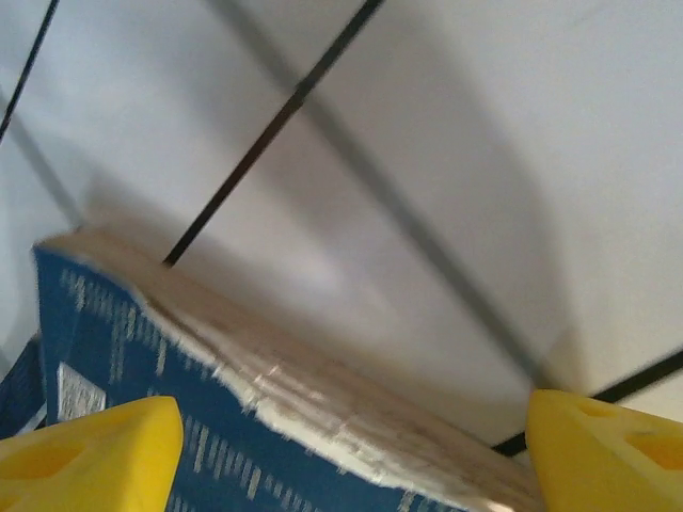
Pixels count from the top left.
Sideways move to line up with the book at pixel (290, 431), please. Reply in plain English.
Laterally, the book at pixel (290, 431) lies away from the gripper tips by 1.5 cm to the left.

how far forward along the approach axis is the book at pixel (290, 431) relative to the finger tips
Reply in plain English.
In the gripper's forward direction, the gap from the tips to the book at pixel (290, 431) measures 1.0 cm.

